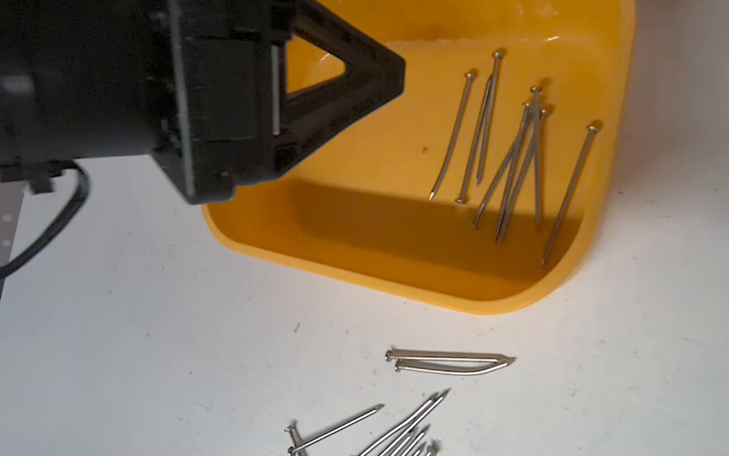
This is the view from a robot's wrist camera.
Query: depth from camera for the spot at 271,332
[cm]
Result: about 35.3 centimetres
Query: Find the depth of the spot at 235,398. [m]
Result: about 0.363 metres
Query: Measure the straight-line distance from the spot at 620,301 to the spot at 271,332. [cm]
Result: about 23.3 centimetres
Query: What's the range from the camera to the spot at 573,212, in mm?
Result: about 246 millimetres
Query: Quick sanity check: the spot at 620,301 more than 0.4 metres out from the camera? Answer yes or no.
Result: no
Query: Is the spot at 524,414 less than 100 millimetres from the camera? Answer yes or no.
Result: no
